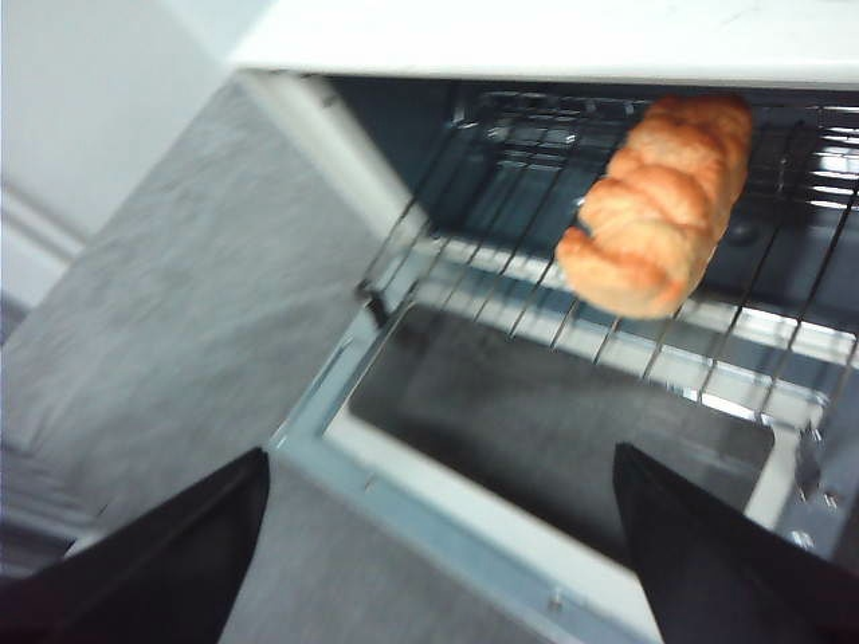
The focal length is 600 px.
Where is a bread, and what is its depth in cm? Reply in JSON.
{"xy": [654, 215], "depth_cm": 24.0}
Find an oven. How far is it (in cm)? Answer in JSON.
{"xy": [466, 415], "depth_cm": 37.7}
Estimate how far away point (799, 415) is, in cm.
26.4
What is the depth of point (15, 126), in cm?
117.9
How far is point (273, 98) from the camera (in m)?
0.315
